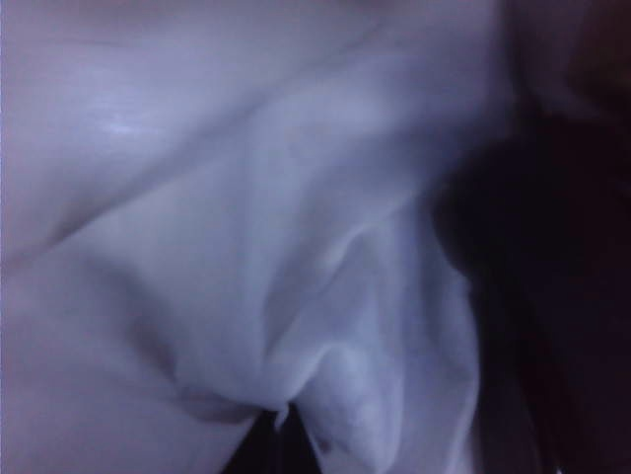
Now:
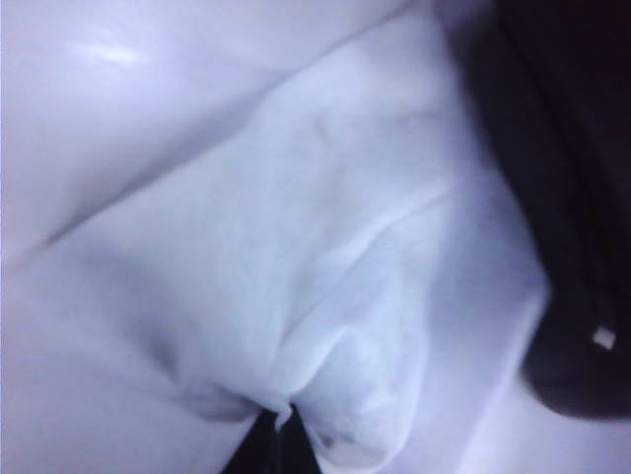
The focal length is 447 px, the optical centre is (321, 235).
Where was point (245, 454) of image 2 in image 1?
on the gripper
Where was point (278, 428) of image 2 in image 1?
on the gripper
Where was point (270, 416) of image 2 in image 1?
on the gripper
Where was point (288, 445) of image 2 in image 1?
on the gripper
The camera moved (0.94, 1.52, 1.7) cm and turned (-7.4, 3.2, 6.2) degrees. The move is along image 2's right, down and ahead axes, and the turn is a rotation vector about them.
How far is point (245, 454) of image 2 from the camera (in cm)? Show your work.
In image 1: it moves with the camera, so can't triangulate
Depth ≈ 7.9 cm
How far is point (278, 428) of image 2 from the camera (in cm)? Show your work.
In image 1: it moves with the camera, so can't triangulate
Depth ≈ 8.6 cm
